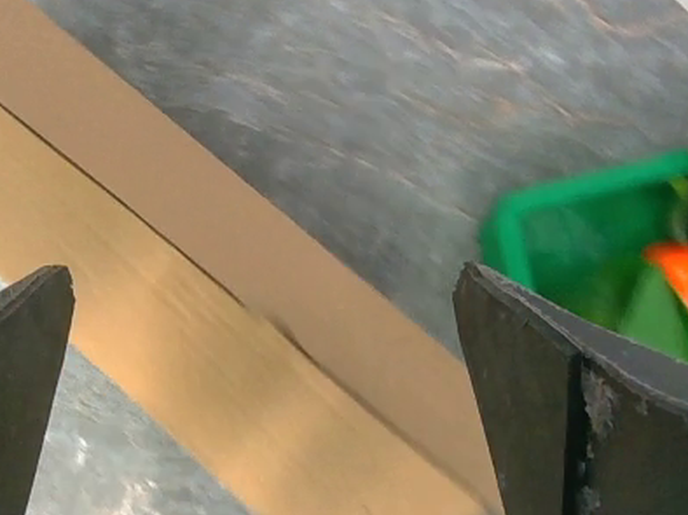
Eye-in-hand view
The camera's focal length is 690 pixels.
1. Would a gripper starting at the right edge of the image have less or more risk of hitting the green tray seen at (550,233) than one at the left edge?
more
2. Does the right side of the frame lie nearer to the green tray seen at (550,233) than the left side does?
yes
